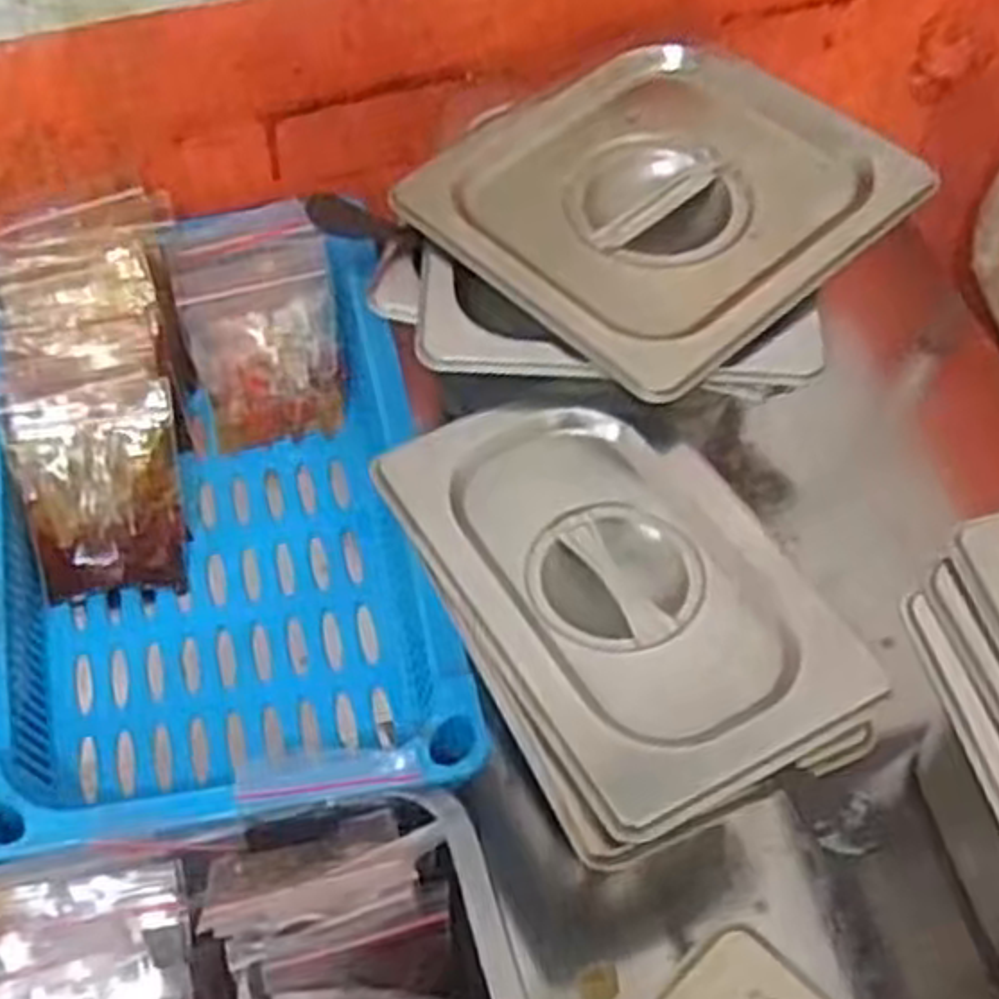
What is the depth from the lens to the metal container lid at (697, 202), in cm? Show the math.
Edge pixels: (393, 205), (937, 178)
Actual span across the view ≈ 22.8 cm
Span in the image = √((937 - 393)² + (205 - 178)²) = 545 px
Focal length ≈ 1240 px
Depth = focal length × actual span / span in the image = 1240 × 22.8 / 545 = 51.9 cm
